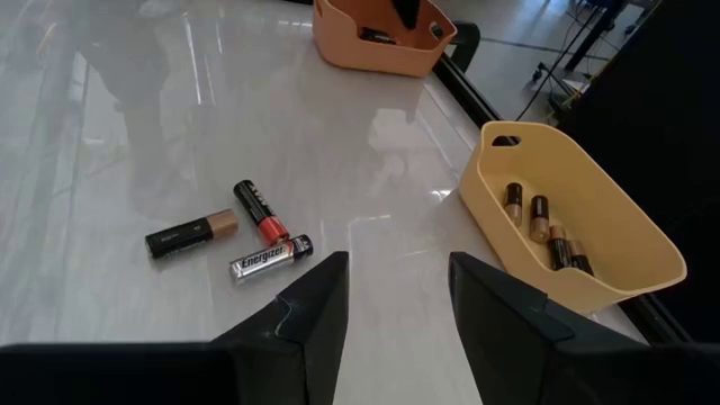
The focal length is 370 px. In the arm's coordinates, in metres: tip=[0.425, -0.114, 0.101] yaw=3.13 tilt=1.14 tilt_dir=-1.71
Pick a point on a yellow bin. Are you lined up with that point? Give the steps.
Yellow bin: pixel (633, 254)
Where the gripper would land if it went straight down: (325, 383)
Error right in the picture ~ 0.215 m
Error up in the picture ~ 0.095 m
Picture right, in the arm's axes = (cos(yaw), sin(yaw)) = (cos(3.13), sin(3.13)) = (-1.000, 0.012)
Picture up, in the arm's axes = (-sin(yaw), cos(yaw)) = (-0.012, -1.000)
Move = error right * picture right + error up * picture up = 0.215 * (-1.000, 0.012) + 0.095 * (-0.012, -1.000) = (-0.216, -0.092) m
Target = tip + move = (0.425, -0.114) + (-0.216, -0.092) = (0.209, -0.206) m
Distance to move = sqrt((-0.216)**2 + (-0.092)**2) = 0.235 m
Lined up (within 0.02 m)? 0.235 >= 0.02, so no
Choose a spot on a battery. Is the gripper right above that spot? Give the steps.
Battery: pixel (281, 254)
Where the gripper would land if it went straight down: (325, 383)
Error right in the picture ~ -0.034 m
Error up in the picture ~ 0.063 m
Picture right, in the arm's axes = (cos(yaw), sin(yaw)) = (cos(3.13), sin(3.13)) = (-1.000, 0.012)
Picture up, in the arm's axes = (-sin(yaw), cos(yaw)) = (-0.012, -1.000)
Move = error right * picture right + error up * picture up = -0.034 * (-1.000, 0.012) + 0.063 * (-0.012, -1.000) = (0.033, -0.063) m
Target = tip + move = (0.425, -0.114) + (0.033, -0.063) = (0.458, -0.177) m
Distance to move = sqrt(0.033**2 + (-0.063)**2) = 0.071 m
Lined up (within 0.02 m)? 0.071 >= 0.02, so no
